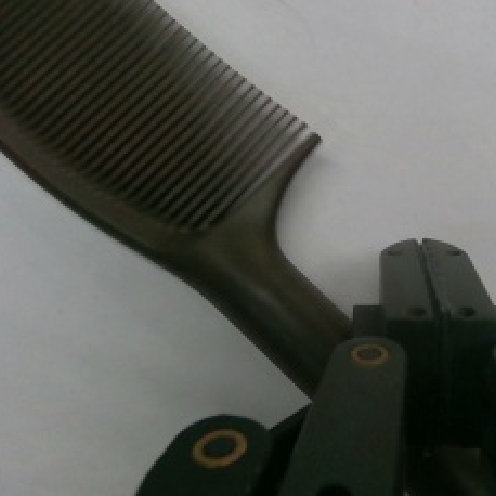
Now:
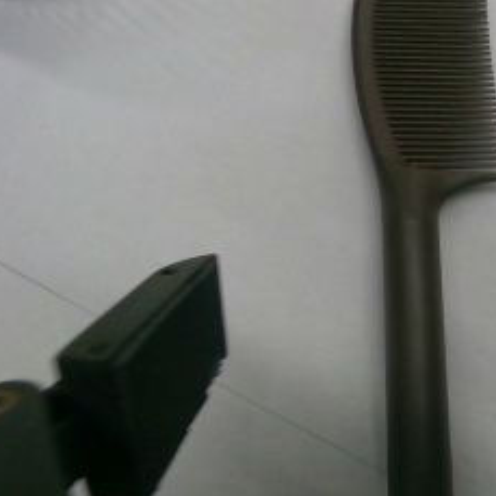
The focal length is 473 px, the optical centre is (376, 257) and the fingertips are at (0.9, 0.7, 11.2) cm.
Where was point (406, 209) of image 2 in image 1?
[248, 279]
